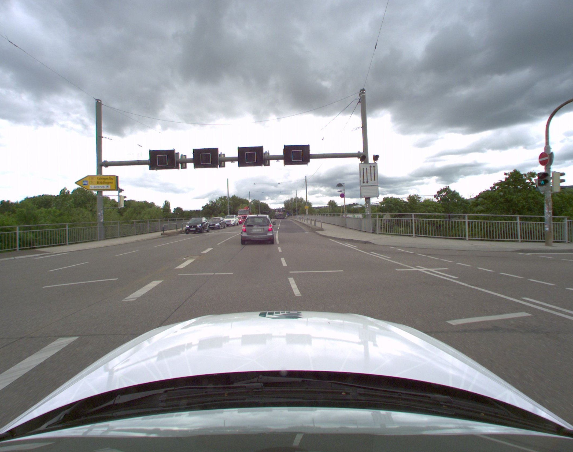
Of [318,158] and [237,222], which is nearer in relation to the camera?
[318,158]

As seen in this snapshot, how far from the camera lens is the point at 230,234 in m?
21.2

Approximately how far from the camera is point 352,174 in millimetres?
18461

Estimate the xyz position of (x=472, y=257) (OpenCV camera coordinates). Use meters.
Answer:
(6.49, 1.08, 9.48)

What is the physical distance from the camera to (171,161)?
1782 centimetres

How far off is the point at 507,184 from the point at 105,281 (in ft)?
77.1

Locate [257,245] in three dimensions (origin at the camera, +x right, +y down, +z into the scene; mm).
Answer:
(-1504, 951, 13318)

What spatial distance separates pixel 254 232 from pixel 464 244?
9.53 meters

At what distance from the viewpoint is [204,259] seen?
31.1 ft

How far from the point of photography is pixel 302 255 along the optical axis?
9944mm

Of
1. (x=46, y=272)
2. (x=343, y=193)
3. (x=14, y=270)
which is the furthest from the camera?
(x=343, y=193)

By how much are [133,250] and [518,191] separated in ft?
83.9

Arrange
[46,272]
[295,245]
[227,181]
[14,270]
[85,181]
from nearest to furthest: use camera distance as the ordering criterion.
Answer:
[46,272]
[14,270]
[295,245]
[85,181]
[227,181]

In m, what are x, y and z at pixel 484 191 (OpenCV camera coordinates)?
(14.23, -2.52, 19.25)

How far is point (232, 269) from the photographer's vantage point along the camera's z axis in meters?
7.60

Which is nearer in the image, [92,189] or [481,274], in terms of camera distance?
[481,274]

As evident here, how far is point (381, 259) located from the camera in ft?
30.4

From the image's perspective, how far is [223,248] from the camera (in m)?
12.2

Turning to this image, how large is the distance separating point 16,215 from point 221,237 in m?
18.9

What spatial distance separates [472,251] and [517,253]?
140cm

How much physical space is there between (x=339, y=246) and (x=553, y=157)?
32.1 ft

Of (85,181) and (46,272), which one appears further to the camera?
(85,181)

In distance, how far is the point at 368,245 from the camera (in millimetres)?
13041
